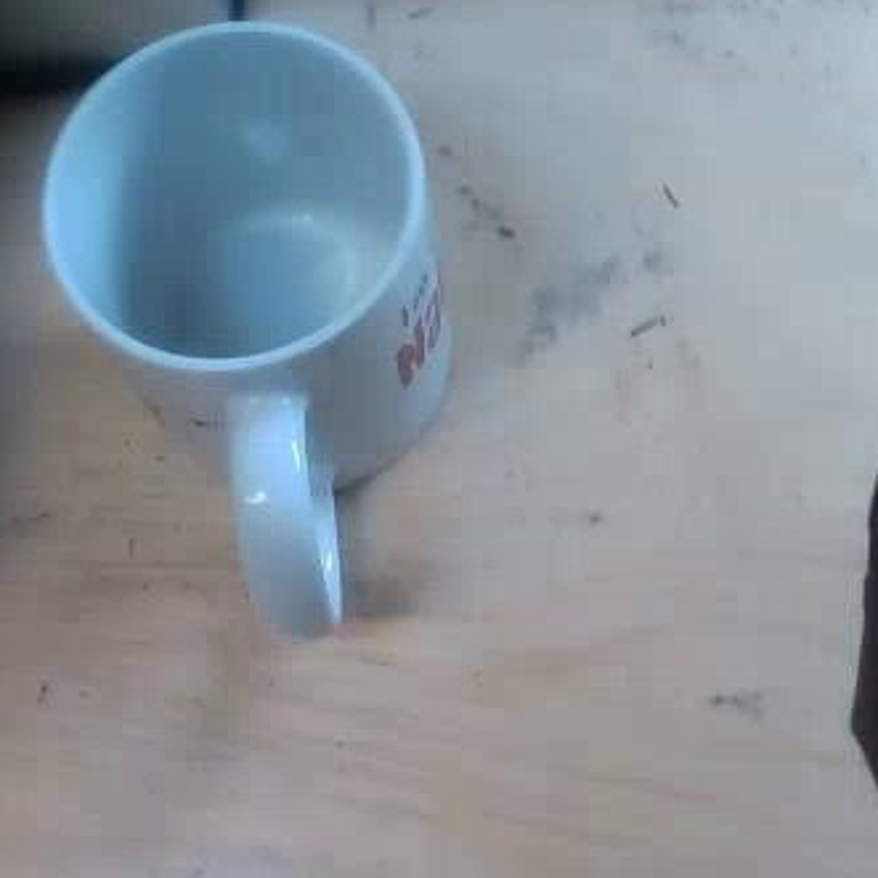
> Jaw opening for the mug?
The mug is roughly 7.3 centimetres across.
